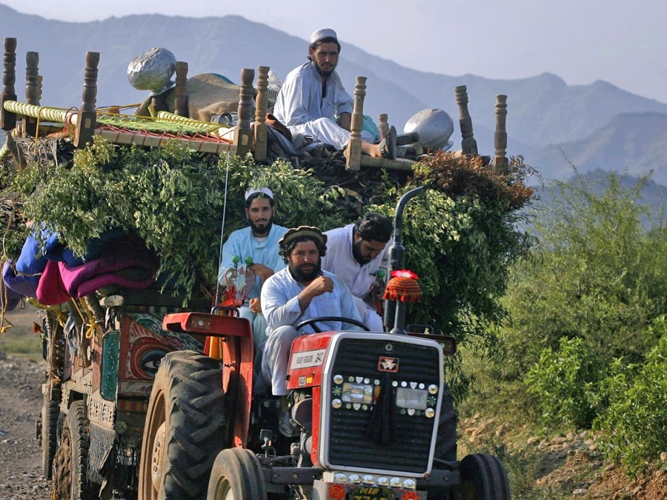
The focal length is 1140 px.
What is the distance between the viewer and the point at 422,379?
6085 millimetres

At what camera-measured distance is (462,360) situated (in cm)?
1402

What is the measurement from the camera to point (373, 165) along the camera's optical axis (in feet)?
29.3

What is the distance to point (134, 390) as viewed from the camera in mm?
8370

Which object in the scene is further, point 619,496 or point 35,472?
point 35,472

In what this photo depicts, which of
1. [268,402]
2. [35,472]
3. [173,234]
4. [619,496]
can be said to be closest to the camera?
[268,402]

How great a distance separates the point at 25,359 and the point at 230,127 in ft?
80.6

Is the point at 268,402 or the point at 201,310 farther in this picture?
the point at 201,310

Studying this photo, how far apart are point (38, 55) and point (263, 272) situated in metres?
3.95

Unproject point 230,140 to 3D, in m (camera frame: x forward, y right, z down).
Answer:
(8.77, -0.80, -0.84)

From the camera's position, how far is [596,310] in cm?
1308

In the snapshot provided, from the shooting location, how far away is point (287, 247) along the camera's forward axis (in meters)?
7.04

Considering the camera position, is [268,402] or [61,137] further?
[61,137]

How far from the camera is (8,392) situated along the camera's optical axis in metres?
22.1

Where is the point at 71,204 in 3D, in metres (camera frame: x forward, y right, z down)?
(8.09, -1.87, -0.33)

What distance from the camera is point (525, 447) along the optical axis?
12358 mm

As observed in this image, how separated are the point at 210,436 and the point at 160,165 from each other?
7.96 feet

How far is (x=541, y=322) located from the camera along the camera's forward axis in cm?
1347

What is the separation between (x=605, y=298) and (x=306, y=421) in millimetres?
7957

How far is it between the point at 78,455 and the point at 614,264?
709 cm

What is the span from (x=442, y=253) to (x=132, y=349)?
2392mm

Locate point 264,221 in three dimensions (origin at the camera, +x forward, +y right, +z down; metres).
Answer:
(7.93, -0.48, -0.20)

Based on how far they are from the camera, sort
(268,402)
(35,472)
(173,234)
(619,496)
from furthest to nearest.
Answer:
1. (35,472)
2. (619,496)
3. (173,234)
4. (268,402)
